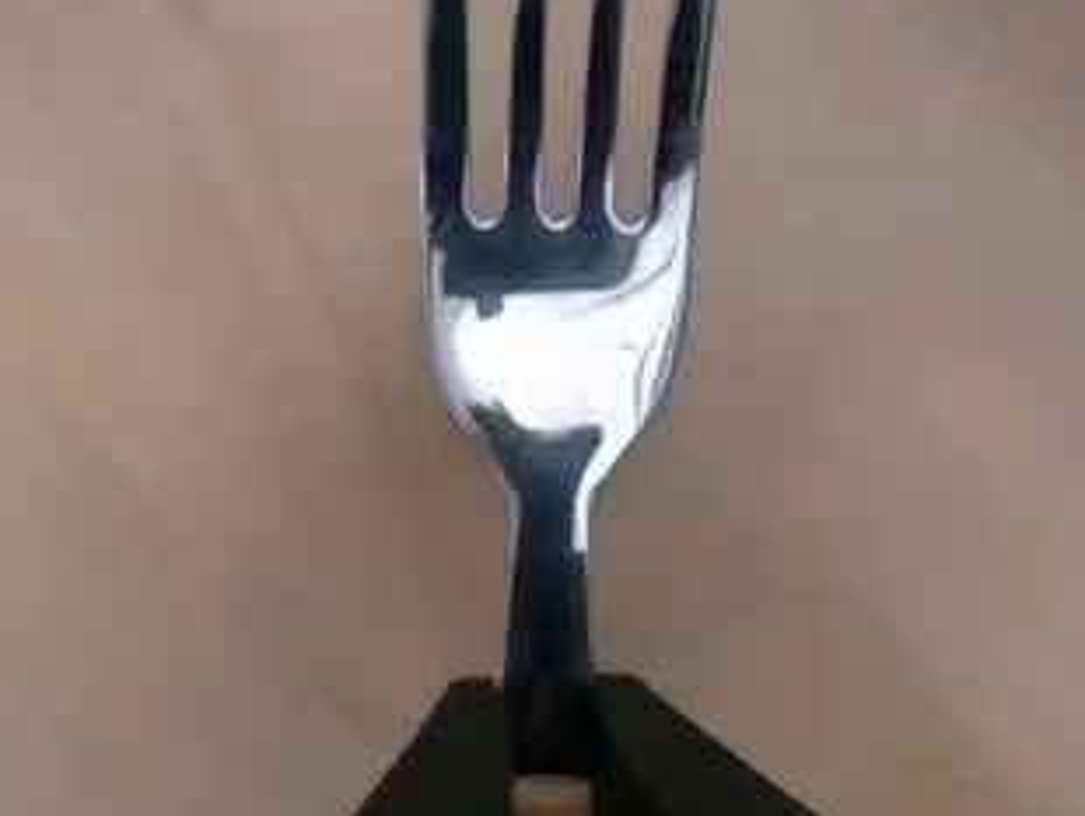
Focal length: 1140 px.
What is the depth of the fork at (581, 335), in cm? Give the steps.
True span ≈ 2.4 cm
Edge pixels: (429, 329), (681, 339)
Apparent span = √((681 - 429)² + (339 - 329)²) = 252 px
Distance from the camera = focal length × true span / apparent span = 1140 × 2.4 / 252 = 10.9 cm
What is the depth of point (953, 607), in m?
0.117
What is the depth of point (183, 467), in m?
0.115
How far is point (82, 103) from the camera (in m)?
0.110
